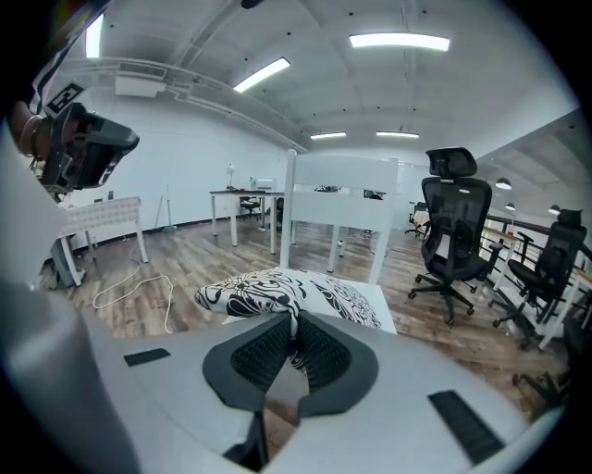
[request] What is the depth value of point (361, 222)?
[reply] Approximately 0.41m.
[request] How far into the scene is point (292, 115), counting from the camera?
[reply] Approximately 3.98m.
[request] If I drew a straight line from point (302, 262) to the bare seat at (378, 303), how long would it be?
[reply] Approximately 1.25m.
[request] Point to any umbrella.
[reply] Not in frame.
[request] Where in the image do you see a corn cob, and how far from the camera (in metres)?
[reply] Not found.
